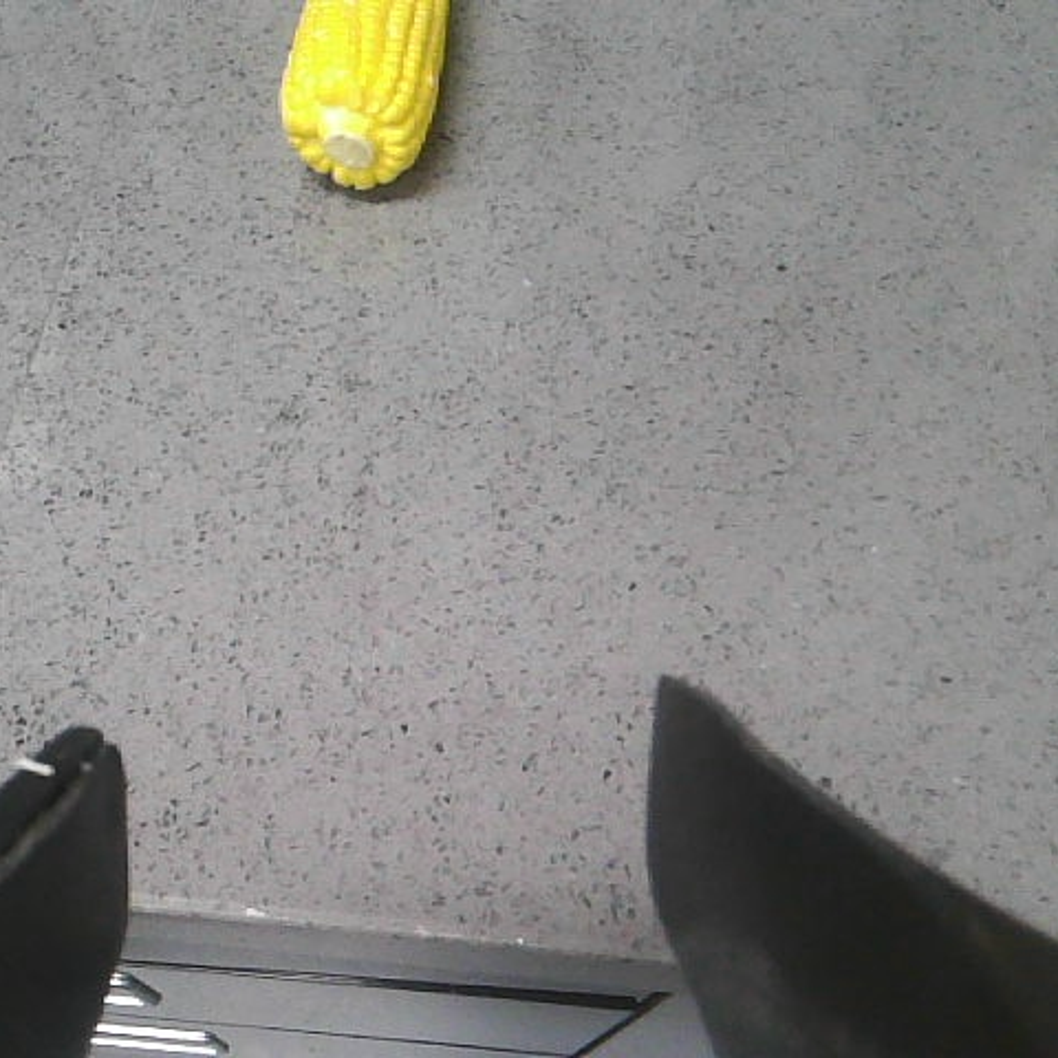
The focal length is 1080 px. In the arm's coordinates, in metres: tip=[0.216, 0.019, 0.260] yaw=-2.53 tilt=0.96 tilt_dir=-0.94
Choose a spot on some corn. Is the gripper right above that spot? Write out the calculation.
Corn: at (366, 56)
Spot straight below the gripper: (430, 1036)
Gap right in the picture: about -0.007 m
Gap up in the picture: about 0.284 m
Picture right, in the arm's axes = (cos(yaw), sin(yaw)) = (cos(-2.53), sin(-2.53)) = (-0.819, -0.574)
Picture up, in the arm's axes = (-sin(yaw), cos(yaw)) = (0.574, -0.819)
Move = gap right * picture right + gap up * picture up = -0.007 * (-0.819, -0.574) + 0.284 * (0.574, -0.819) = (0.169, -0.229) m
New position = tip + move = (0.216, 0.019) + (0.169, -0.229) = (0.385, -0.210) m
Length of the move = sqrt(0.169^2 + (-0.229)^2) = 0.285 m
Lined up (within 0.02 m)? 0.285 >= 0.02, so no
